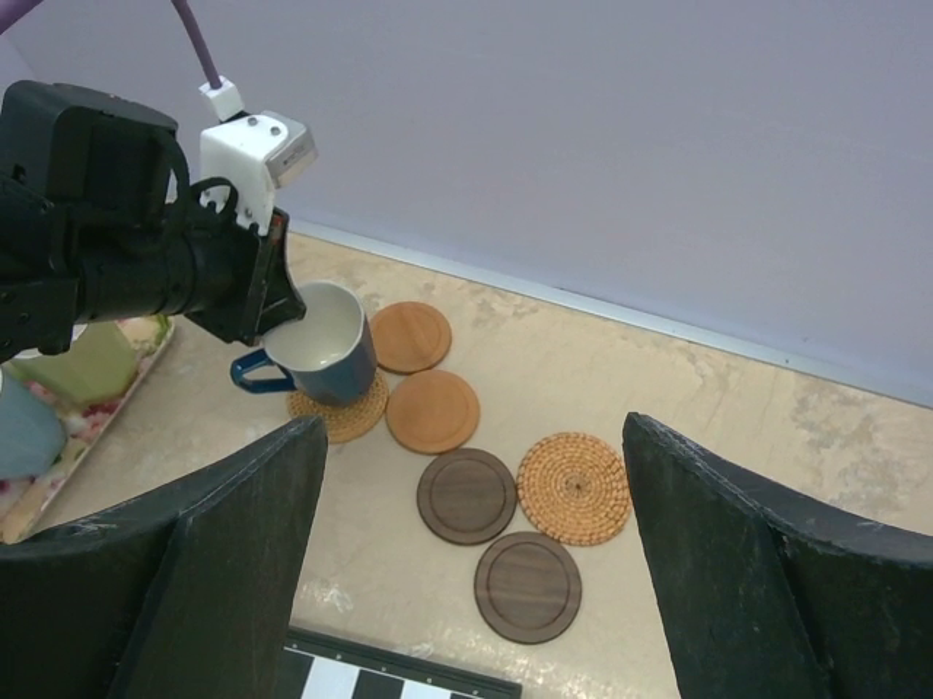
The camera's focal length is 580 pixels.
[request] Pulling the dark blue cup toward the side edge of the photo it's farthest from: left or right?
[reply] right
[request] To centre the dark blue cup by extending the frame, which side should I extend, right or left?
[reply] left
